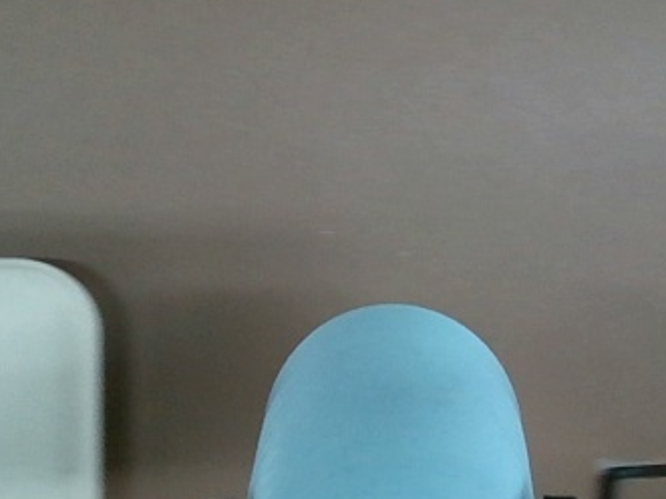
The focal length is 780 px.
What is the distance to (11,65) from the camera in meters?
0.370

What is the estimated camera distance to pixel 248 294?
38.6 centimetres

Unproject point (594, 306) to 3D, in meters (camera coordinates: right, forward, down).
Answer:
(0.137, 0.395, 0.030)

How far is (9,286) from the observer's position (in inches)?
14.93

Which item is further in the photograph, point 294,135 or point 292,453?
point 294,135

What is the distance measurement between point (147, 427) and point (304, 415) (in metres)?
0.247

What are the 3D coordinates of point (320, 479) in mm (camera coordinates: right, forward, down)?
(-2, 139, 40)

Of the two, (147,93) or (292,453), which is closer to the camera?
(292,453)

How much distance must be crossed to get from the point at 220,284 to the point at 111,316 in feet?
0.171

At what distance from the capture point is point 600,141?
386 millimetres

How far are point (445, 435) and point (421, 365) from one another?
0.089ft

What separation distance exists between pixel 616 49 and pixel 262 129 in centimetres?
18.2

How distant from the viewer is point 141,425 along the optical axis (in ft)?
1.284

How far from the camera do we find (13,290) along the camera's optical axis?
14.93 inches

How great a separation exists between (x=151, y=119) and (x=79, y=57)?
0.042 metres

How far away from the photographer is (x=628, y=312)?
39.7 centimetres

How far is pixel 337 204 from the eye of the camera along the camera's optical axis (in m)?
0.383

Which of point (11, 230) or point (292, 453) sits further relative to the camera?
point (11, 230)

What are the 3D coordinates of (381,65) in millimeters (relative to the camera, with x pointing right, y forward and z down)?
(24, 377, -89)

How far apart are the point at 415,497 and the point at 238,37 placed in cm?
28.6

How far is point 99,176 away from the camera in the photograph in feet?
1.238
